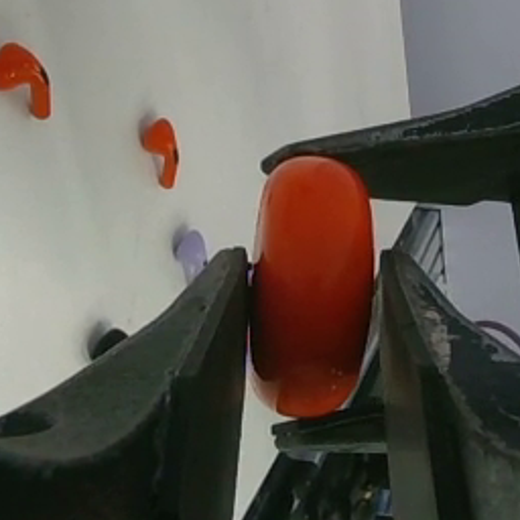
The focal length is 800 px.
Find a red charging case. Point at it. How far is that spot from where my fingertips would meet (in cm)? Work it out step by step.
Where the fingertips would meet: pixel (310, 257), depth ≈ 14.9 cm
Red charging case: pixel (311, 216), depth ≈ 13.7 cm
Ahead = object depth − fingertip depth = 13.7 − 14.9 = -1.2 cm
Right of the fingertips ≈ 0.0 cm
Down from the fingertips ≈ -0.9 cm
Total distance = √(ahead² + right² + down²) = √((-1.2)² + 0.0² + (-0.9)²) = 1.5 cm
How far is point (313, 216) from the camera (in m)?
0.14
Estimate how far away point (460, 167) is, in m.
0.17
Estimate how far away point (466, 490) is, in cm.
6.3
